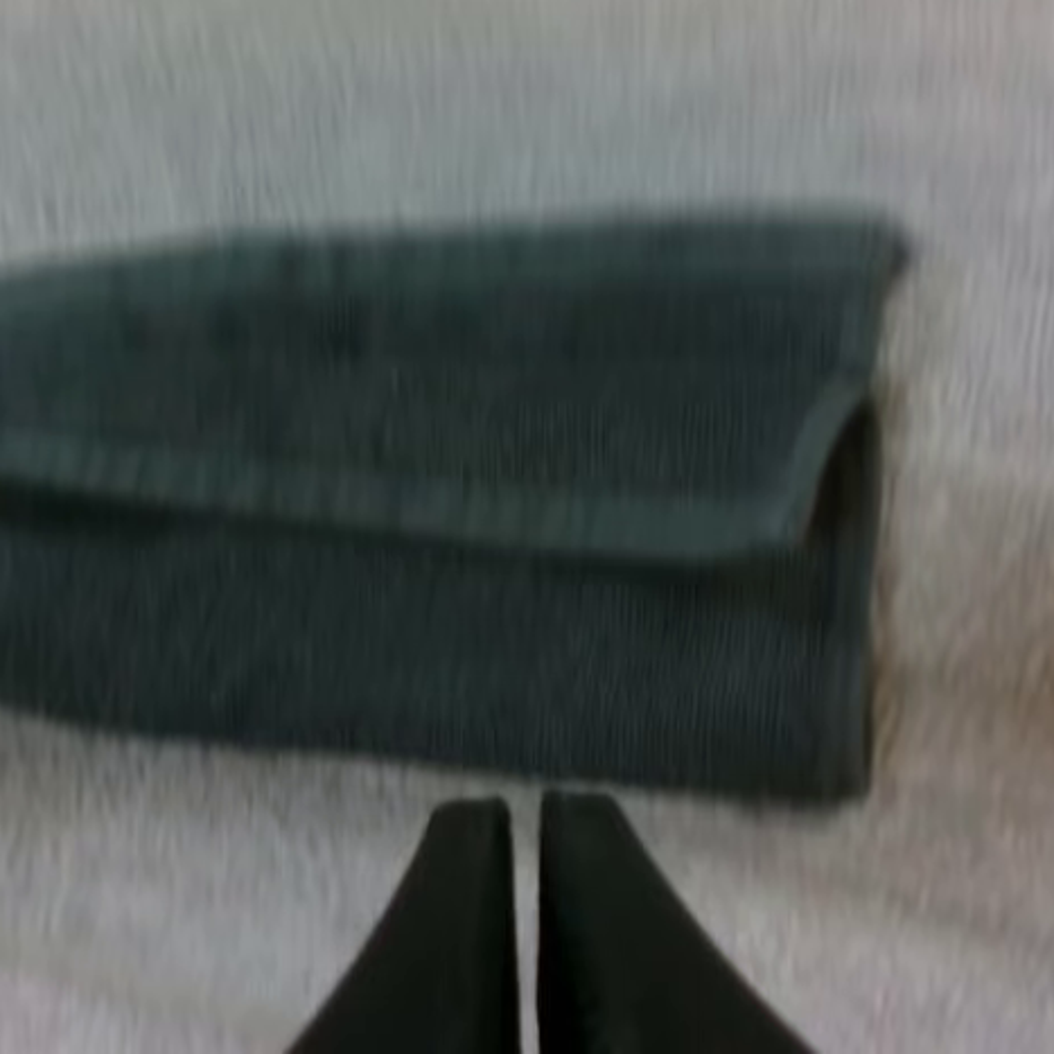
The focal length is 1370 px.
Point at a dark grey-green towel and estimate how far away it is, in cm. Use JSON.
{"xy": [508, 499], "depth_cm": 31.6}
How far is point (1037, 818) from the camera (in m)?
0.268
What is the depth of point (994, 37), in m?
0.286
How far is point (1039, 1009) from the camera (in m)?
0.265
